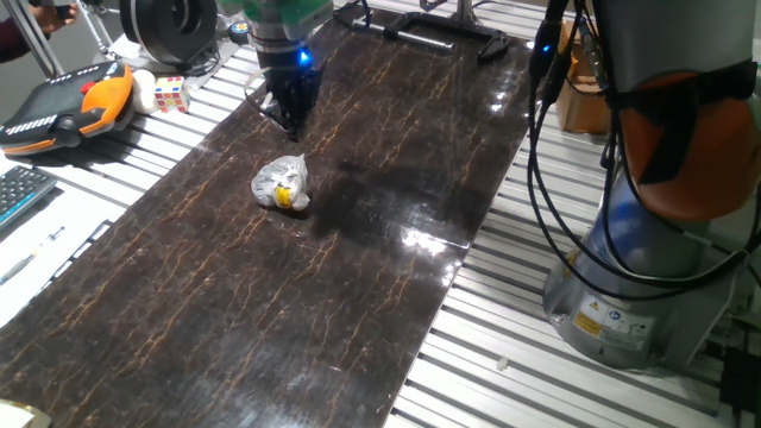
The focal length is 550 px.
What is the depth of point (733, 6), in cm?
42.9
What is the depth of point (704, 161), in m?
0.47
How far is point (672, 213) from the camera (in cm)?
50.0
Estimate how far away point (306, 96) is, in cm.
83.3
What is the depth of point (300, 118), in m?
0.86
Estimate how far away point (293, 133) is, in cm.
86.2
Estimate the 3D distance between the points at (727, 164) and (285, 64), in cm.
53.6
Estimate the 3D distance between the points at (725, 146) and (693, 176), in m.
0.03
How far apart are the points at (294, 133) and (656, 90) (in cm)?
54.4
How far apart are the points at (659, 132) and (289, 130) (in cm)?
54.6
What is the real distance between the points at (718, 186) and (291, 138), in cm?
59.5
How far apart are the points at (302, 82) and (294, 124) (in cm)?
6.8
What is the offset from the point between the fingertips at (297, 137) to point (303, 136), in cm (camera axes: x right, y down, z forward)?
1.0, -0.1, -0.3
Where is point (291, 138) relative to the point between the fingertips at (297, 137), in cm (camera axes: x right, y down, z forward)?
-0.7, 0.5, -1.9
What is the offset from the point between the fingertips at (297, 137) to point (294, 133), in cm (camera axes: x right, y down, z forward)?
-0.2, -0.2, -2.4
